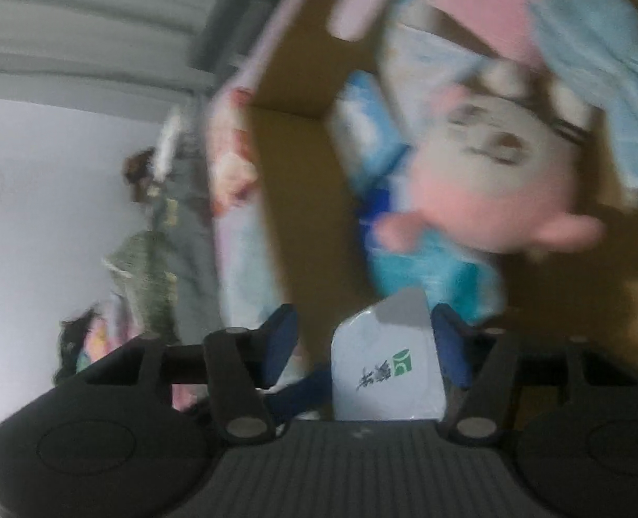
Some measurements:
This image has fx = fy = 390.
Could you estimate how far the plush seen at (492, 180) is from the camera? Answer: 166 millimetres
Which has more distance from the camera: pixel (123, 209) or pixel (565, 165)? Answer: Pixel (123, 209)
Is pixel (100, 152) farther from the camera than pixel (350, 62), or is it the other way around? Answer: Pixel (100, 152)
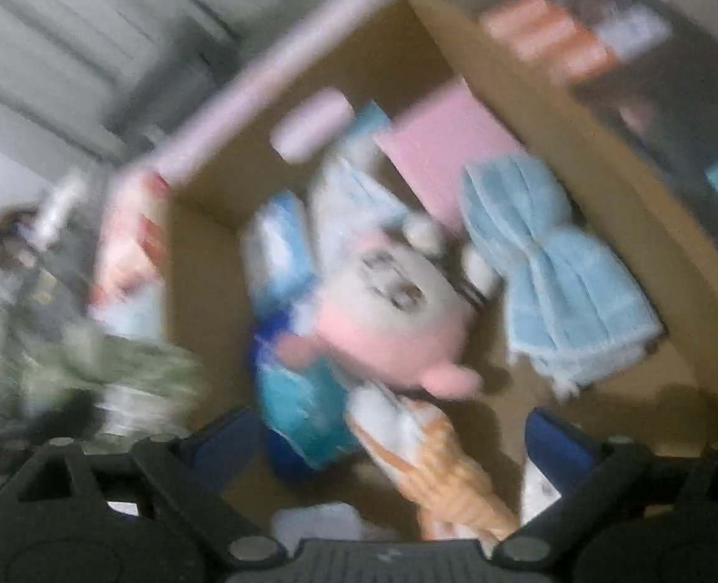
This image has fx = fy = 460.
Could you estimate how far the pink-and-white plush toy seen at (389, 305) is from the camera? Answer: 266 millimetres
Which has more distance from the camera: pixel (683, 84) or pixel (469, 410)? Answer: Pixel (683, 84)
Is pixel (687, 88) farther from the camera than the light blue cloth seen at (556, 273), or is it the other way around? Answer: Pixel (687, 88)
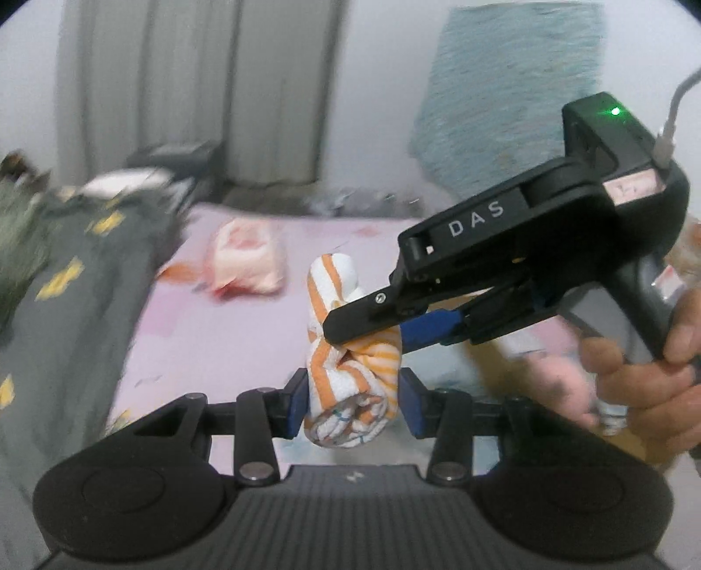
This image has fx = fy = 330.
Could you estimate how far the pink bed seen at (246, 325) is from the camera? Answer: 419 millimetres
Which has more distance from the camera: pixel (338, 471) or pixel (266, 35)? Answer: Pixel (266, 35)
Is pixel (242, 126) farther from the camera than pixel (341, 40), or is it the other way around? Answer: Pixel (242, 126)
